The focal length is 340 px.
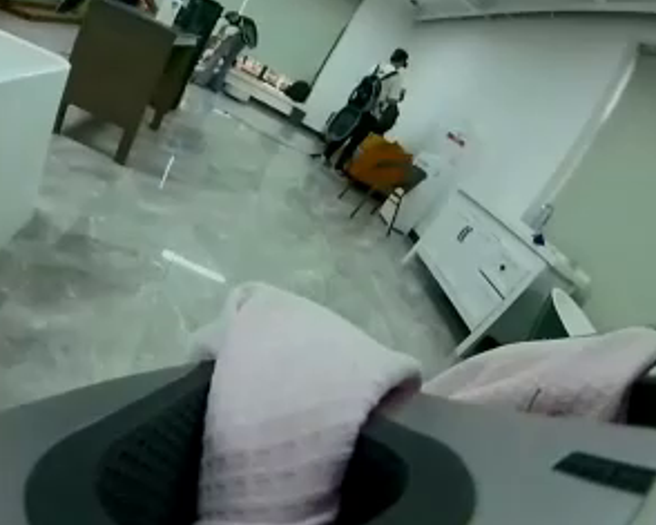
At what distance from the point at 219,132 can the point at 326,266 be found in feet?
5.636

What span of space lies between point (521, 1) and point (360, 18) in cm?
221.6

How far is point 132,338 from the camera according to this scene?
86.6cm

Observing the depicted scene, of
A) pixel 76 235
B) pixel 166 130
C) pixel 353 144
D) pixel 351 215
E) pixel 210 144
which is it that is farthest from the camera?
pixel 353 144

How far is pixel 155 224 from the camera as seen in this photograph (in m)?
1.291

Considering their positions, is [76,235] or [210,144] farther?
[210,144]

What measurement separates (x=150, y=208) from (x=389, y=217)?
2593 mm

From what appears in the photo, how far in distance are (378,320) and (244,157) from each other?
1.664 meters

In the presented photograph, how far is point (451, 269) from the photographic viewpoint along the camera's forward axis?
2.417 m

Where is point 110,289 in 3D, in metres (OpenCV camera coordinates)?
(-0.666, 0.109, 0.925)

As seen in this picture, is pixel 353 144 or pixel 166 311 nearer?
pixel 166 311

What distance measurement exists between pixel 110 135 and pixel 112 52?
1.978ft

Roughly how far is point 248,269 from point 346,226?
1.371 meters

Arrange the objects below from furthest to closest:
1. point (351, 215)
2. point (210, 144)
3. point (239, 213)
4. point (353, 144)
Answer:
point (353, 144) → point (351, 215) → point (210, 144) → point (239, 213)

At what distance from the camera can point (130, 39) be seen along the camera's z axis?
110.8cm

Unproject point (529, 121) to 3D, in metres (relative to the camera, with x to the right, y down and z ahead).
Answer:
(1.834, -1.138, 2.743)

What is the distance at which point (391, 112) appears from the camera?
11.985 feet

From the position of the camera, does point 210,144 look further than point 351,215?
No

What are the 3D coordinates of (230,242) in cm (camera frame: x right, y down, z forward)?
(-45.5, -8.8, 156.3)

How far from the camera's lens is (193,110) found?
286.8 cm

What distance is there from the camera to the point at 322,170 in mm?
3727

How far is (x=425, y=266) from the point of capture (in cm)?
312.2

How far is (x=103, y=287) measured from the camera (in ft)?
2.988
